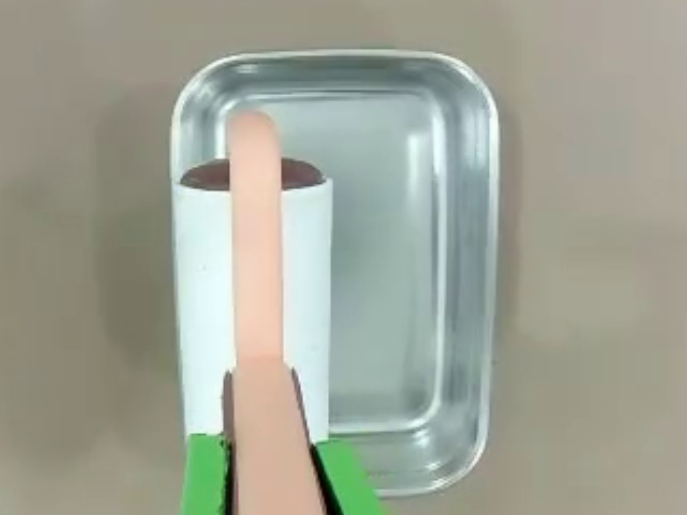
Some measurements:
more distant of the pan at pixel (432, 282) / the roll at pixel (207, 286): The pan.
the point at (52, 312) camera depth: 35.8cm.
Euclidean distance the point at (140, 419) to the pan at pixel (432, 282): 15.7cm.
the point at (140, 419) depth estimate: 36.8cm.
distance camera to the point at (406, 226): 36.1cm.
